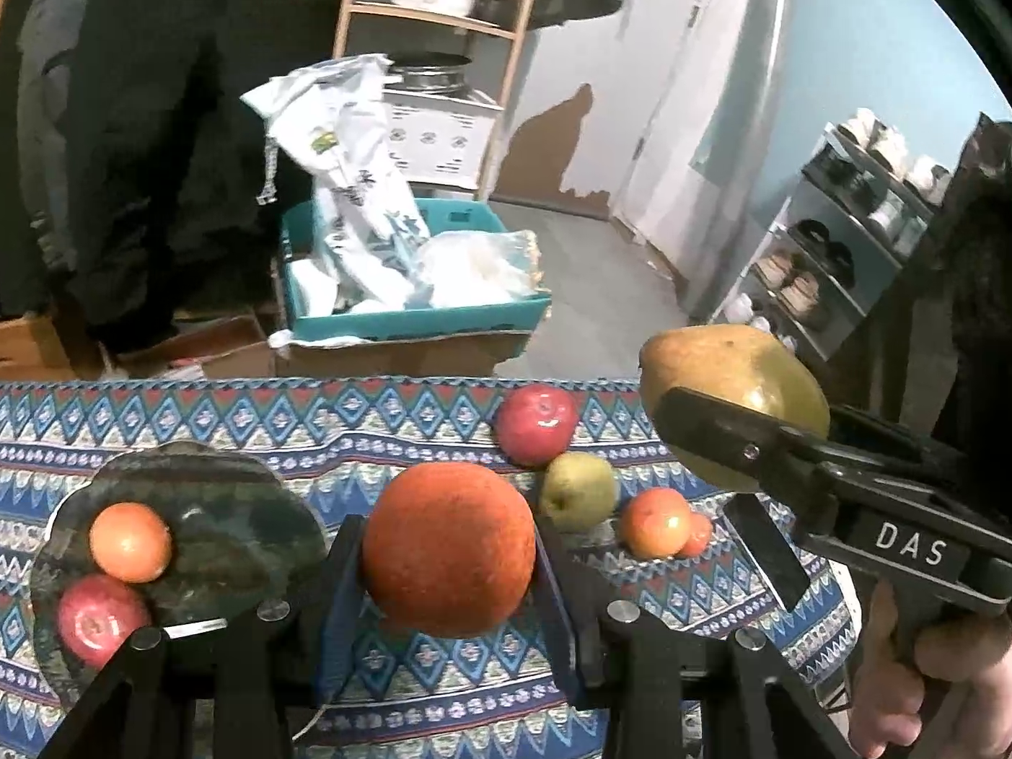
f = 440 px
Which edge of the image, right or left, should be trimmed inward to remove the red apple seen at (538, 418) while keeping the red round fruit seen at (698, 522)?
left
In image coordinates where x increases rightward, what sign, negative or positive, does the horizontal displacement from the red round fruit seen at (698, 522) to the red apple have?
negative
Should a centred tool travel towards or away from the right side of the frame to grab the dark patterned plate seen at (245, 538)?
away from
